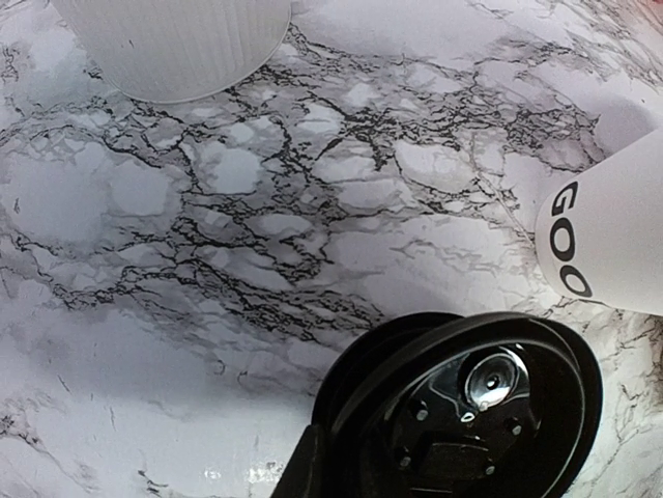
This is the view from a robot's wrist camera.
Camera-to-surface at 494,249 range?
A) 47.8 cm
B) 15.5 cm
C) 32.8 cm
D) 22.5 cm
B
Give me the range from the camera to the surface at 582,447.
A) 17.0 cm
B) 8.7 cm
B
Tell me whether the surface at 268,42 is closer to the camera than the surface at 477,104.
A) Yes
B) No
A
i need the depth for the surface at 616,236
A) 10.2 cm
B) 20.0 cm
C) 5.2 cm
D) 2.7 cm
A
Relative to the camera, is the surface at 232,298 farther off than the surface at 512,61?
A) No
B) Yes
A
